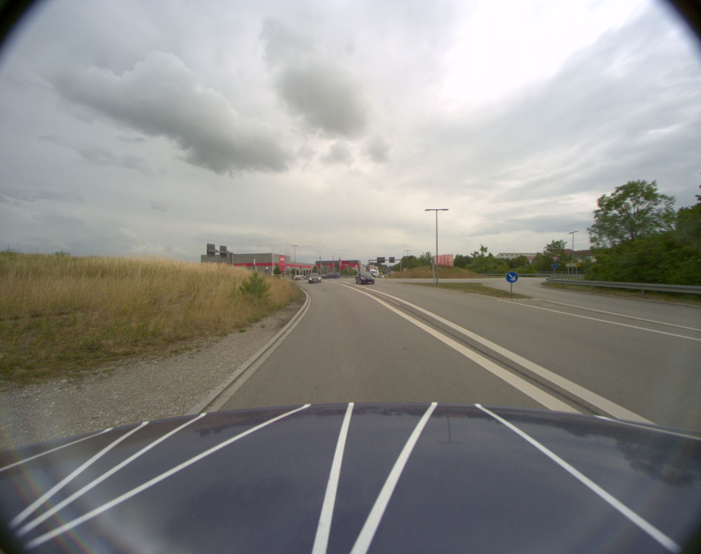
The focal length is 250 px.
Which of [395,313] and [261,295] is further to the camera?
[261,295]

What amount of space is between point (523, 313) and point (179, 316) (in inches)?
442

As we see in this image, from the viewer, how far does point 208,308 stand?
7455 mm

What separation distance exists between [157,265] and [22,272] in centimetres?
517

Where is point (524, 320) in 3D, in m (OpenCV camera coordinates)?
(5.42, 1.29, 7.73)

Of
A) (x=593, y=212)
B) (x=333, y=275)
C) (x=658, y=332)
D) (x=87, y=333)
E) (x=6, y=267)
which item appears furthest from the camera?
(x=333, y=275)

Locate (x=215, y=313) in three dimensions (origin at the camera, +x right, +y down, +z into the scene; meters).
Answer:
(-4.25, 1.05, 7.65)

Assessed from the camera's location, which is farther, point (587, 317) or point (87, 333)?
point (587, 317)

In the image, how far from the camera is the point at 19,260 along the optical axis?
1415cm

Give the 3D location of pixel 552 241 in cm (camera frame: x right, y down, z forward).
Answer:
(5074, -974, 6218)

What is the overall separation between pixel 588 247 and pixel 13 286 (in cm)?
3593

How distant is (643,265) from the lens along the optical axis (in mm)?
14897

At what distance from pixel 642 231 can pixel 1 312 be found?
3267 centimetres

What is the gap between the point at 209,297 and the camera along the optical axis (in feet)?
27.9

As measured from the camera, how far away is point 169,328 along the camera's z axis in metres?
5.85

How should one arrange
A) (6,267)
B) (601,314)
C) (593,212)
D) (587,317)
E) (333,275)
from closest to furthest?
1. (587,317)
2. (601,314)
3. (6,267)
4. (593,212)
5. (333,275)

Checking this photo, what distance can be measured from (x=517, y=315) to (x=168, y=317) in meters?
10.9

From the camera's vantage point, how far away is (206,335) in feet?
20.4

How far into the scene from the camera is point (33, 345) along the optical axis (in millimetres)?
4299

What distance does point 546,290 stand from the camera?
19.1 m

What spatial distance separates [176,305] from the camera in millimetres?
7347

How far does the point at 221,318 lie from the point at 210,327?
2.75 feet

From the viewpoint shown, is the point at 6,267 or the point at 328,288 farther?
the point at 328,288
